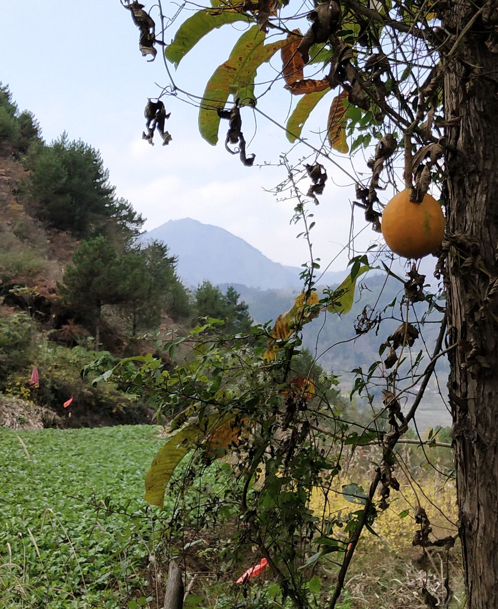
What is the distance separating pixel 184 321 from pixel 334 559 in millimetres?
16128

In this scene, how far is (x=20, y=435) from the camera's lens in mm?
8081

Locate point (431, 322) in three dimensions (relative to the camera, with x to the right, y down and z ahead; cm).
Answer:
(35, 4, 131)

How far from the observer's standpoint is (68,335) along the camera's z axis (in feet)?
53.8

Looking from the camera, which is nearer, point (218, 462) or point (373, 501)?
point (373, 501)

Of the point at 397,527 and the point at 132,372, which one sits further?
the point at 397,527

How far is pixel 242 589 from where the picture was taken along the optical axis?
68.7 inches

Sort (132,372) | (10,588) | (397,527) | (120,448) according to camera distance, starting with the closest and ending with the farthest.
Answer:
(132,372)
(10,588)
(397,527)
(120,448)

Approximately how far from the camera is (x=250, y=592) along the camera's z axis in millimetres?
1978

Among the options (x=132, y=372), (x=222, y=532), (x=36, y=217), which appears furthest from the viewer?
(x=36, y=217)

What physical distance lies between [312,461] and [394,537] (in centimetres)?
422

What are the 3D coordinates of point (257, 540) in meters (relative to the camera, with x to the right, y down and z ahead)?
(0.02, 0.55, 1.61)

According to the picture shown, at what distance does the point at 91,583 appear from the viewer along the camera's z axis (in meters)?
3.88

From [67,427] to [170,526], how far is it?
38.6ft

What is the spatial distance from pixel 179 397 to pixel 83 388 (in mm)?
12279

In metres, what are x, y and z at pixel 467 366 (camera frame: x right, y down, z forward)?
(0.36, 0.10, 1.12)

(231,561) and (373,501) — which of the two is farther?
(231,561)

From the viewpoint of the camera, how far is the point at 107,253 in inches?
643

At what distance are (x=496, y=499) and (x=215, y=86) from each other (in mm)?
996

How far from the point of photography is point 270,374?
1.62 m

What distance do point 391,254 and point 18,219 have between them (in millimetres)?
20864

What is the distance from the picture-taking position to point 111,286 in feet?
54.0

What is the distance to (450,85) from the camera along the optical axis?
1168 millimetres
